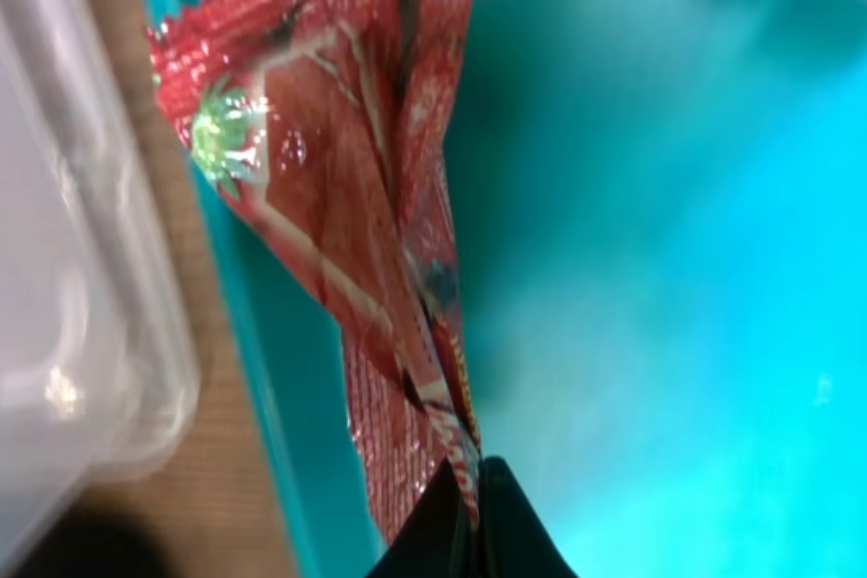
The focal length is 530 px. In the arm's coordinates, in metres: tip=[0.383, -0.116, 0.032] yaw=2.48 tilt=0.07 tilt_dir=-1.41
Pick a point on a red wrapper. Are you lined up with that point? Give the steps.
Red wrapper: pixel (306, 114)
Where the gripper would land: (478, 376)
Error right in the image ~ -0.022 m
Error up in the image ~ 0.063 m
Image right, in the arm's axes = (cos(yaw), sin(yaw)) = (cos(2.48), sin(2.48)) = (-0.789, 0.614)
Image up, in the arm's axes = (-sin(yaw), cos(yaw)) = (-0.614, -0.789)
Move = error right * image right + error up * image up = -0.022 * (-0.789, 0.614) + 0.063 * (-0.614, -0.789) = (-0.021, -0.063) m
New position = tip + move = (0.383, -0.116) + (-0.021, -0.063) = (0.362, -0.179) m
Length of the move = sqrt((-0.021)**2 + (-0.063)**2) = 0.066 m
Lined up (within 0.02 m)? 0.066 >= 0.02, so no
